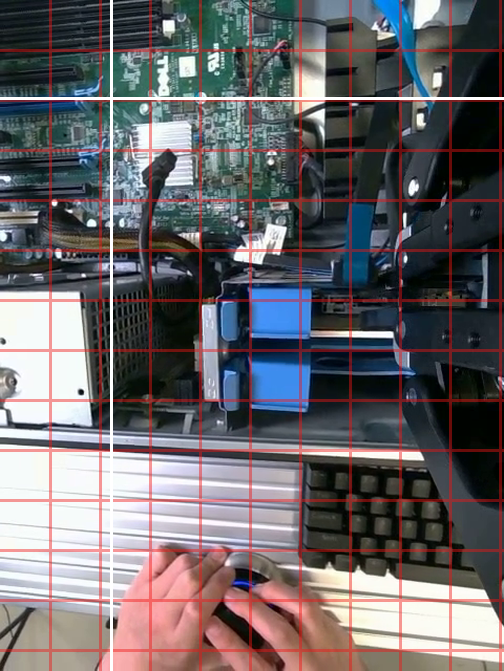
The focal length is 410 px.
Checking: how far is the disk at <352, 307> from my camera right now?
~175 mm

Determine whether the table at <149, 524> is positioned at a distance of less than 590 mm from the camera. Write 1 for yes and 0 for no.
1

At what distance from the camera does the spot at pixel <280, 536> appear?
~372 mm

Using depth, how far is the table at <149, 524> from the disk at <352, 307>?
~321 mm

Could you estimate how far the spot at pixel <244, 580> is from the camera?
~355 mm

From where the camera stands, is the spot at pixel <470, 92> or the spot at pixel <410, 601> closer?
The spot at pixel <470, 92>

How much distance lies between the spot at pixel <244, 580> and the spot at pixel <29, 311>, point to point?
~297 mm

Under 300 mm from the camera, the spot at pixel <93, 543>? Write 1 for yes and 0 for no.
0

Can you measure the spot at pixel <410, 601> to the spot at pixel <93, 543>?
~301 mm

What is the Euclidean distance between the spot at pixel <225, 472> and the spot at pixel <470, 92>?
~342 mm

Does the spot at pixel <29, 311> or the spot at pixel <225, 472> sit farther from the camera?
The spot at pixel <225, 472>

